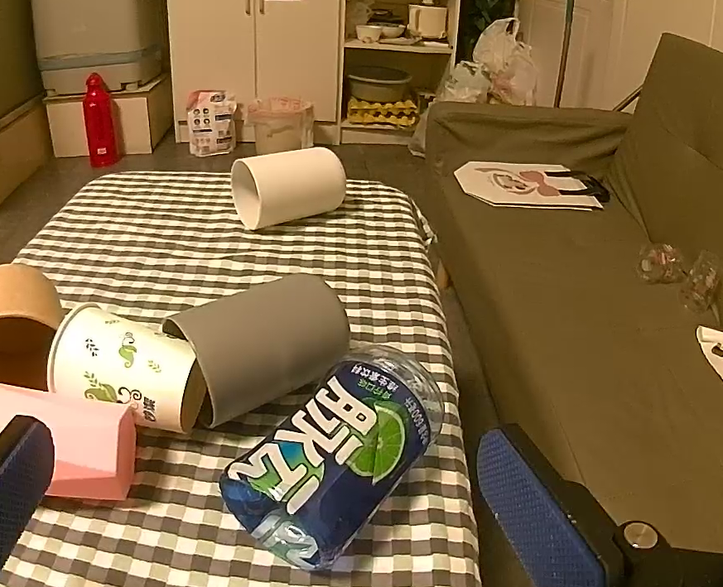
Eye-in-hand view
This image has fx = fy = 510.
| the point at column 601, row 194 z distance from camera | 1.142m |
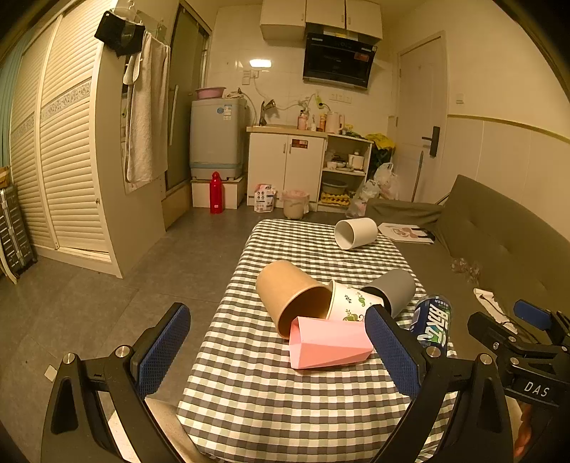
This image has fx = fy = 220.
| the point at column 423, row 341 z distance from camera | 0.206m |
